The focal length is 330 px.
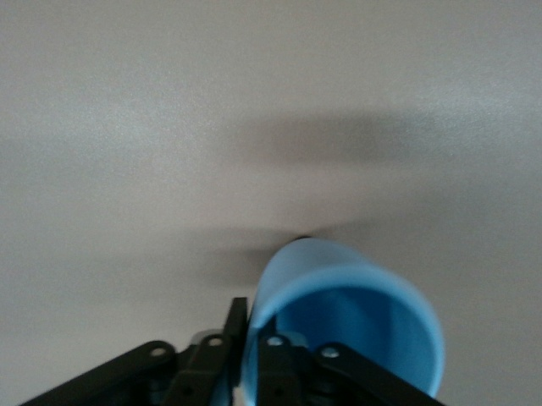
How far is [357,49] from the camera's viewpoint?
19.4 cm

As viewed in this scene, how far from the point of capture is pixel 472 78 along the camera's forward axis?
199 millimetres

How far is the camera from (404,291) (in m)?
0.165

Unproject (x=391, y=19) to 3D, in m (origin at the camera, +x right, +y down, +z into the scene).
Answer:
(0.069, -0.110, 0.191)

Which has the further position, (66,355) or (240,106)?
(66,355)

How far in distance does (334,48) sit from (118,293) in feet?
0.692

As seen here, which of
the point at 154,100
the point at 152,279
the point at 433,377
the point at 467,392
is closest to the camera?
the point at 433,377

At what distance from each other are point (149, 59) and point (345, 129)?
12.4 cm

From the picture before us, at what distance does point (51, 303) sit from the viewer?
0.223m

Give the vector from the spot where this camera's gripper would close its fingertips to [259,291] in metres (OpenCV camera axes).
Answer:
(0.003, -0.019, 0.003)

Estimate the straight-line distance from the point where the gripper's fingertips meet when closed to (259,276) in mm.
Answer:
60

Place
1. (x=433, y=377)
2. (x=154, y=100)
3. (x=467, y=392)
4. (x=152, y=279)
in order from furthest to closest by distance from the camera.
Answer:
(x=467, y=392), (x=152, y=279), (x=154, y=100), (x=433, y=377)

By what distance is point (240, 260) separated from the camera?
22.0 centimetres

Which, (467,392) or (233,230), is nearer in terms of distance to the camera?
(233,230)

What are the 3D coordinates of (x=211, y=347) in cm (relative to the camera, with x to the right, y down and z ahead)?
(-2.2, 5.0, 11.6)

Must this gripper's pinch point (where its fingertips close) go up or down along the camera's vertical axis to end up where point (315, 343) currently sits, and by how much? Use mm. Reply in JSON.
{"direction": "down", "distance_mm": 19}

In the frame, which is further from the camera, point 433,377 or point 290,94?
point 290,94

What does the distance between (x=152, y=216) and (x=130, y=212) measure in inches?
0.56

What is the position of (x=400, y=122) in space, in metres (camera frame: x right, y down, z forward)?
(0.079, -0.053, 0.203)

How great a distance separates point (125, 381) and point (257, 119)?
151 millimetres

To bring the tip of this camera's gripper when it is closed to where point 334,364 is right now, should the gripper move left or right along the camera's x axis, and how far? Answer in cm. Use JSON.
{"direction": "right", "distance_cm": 3.0}

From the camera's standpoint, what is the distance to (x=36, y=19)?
0.186 m

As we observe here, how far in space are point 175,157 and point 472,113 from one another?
0.187 metres

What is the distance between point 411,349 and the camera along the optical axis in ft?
0.521

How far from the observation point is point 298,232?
21.6 cm

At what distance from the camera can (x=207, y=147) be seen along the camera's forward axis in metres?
0.203
